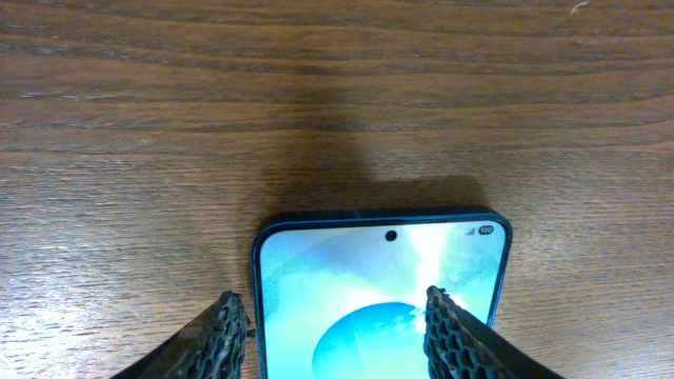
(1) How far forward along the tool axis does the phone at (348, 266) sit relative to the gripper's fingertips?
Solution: 8 mm
